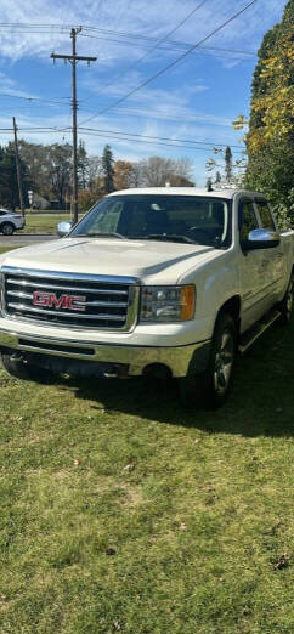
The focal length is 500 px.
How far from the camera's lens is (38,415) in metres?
4.13

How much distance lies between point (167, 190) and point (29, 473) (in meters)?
3.28

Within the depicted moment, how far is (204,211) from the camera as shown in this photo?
15.8ft

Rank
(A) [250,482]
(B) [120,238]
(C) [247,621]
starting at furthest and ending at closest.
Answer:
(B) [120,238]
(A) [250,482]
(C) [247,621]

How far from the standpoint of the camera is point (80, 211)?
246ft

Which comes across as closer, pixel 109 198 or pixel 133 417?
pixel 133 417

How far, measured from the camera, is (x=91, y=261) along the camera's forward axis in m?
3.75

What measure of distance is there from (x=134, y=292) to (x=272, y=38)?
93.3ft

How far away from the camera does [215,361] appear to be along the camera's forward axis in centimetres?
395

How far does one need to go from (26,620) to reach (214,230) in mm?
3475

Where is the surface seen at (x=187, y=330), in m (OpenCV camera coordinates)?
(0.29, 0.10, 3.51)

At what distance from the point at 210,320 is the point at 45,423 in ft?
5.10

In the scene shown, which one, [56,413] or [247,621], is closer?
[247,621]

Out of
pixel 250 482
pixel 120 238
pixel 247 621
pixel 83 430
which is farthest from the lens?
pixel 120 238

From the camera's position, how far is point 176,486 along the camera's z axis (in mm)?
3145

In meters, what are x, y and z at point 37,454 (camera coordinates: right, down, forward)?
(-0.77, 0.97, 3.52)

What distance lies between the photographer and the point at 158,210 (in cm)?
496

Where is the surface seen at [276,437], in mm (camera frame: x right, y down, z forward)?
(989, 924, 3807)

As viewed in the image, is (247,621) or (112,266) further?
(112,266)

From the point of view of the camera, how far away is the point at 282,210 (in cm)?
1320

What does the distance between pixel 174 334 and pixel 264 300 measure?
2.56 meters

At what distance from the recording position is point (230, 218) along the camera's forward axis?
15.6ft

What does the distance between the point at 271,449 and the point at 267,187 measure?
11.1m
